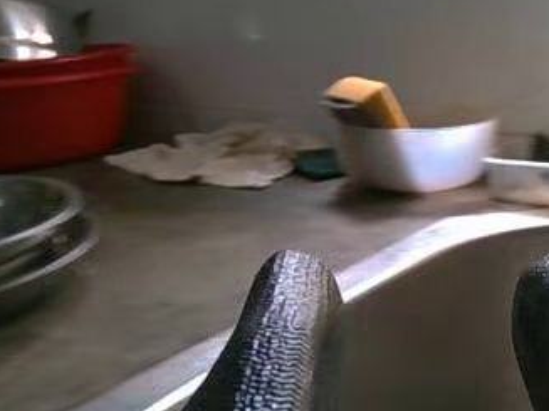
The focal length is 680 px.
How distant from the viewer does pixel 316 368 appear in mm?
72

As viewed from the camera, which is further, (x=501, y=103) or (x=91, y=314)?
(x=501, y=103)

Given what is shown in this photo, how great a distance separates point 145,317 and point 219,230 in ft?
0.465

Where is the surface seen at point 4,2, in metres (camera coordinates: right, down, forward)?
(-0.275, -0.209, 0.751)

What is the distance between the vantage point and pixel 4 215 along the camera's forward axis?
42.7cm

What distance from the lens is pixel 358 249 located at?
42.6 cm

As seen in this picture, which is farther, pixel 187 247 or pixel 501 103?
pixel 501 103

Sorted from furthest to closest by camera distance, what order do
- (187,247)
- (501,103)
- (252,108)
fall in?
(252,108) > (501,103) > (187,247)

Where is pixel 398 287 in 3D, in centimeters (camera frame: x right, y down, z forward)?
(7.1, 4.7, 38.0)

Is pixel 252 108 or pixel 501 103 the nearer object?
pixel 501 103

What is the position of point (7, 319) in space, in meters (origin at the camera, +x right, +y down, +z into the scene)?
(-0.132, 0.058, 0.364)

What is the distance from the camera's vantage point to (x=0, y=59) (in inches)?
28.64

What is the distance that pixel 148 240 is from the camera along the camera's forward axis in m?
0.475

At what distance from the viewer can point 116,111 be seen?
80.8 cm

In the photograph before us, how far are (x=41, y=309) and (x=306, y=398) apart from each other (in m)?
0.331

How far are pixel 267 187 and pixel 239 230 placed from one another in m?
0.123

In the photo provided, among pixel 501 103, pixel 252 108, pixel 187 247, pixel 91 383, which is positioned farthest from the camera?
pixel 252 108

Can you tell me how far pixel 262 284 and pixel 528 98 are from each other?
0.518 m

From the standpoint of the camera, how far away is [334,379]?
80mm

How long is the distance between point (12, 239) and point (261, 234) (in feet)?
0.598

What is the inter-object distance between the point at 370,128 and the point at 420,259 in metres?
0.150

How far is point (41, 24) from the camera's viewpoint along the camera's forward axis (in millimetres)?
759

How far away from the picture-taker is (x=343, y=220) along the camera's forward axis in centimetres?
49.0
